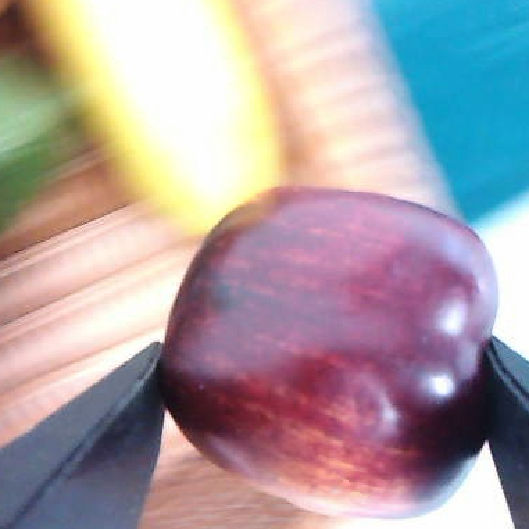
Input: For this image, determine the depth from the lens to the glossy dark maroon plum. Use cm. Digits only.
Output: 10.3
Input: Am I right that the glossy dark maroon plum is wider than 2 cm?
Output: yes
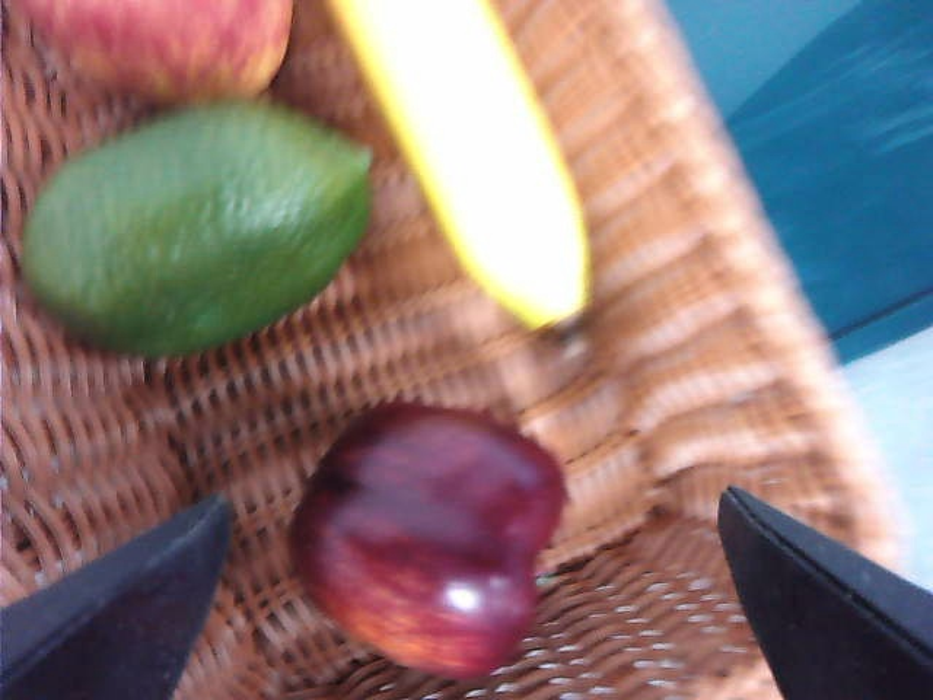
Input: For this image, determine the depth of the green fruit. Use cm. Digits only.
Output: 15.2
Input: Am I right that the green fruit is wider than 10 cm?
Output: no
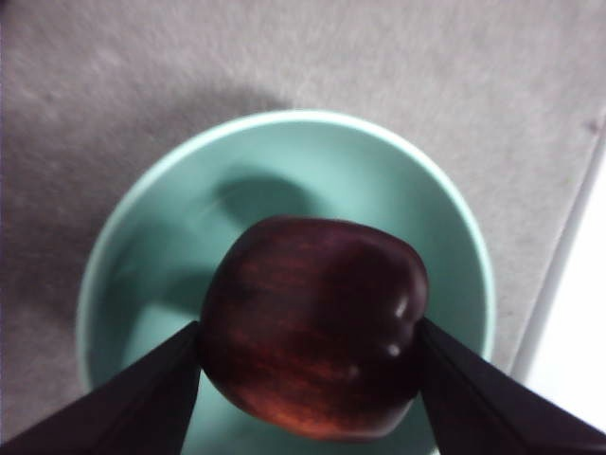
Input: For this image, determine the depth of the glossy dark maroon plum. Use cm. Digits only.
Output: 10.3
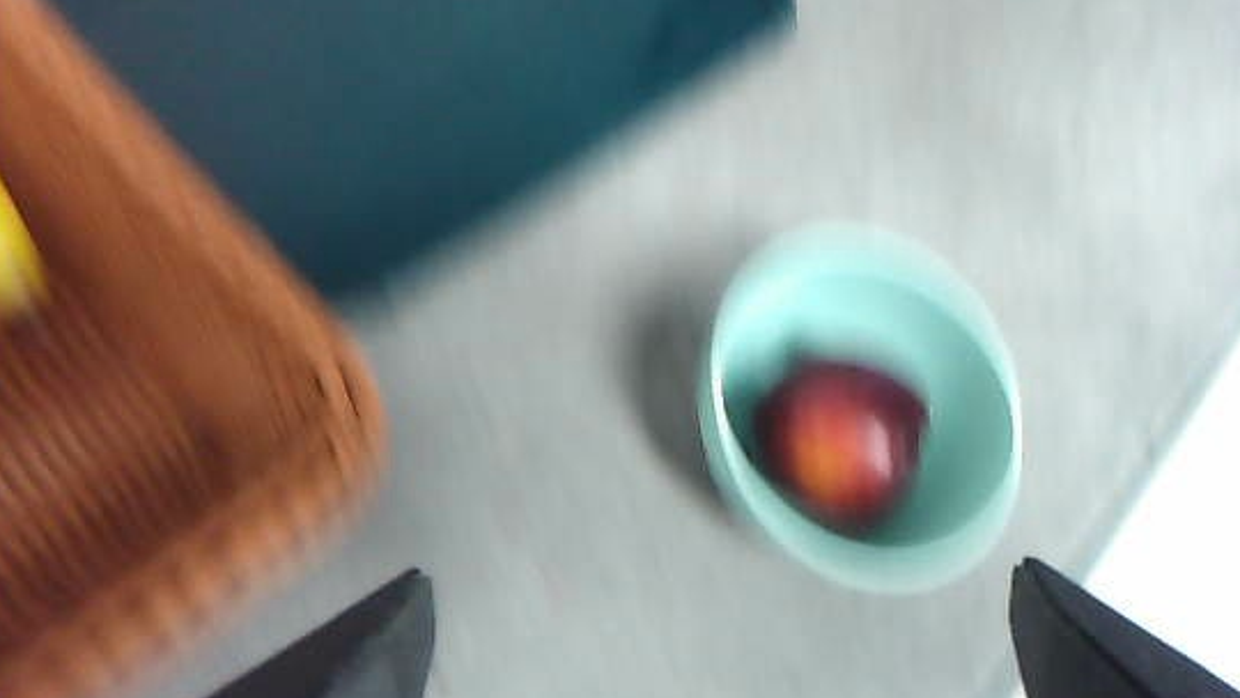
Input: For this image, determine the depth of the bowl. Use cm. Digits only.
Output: 40.0
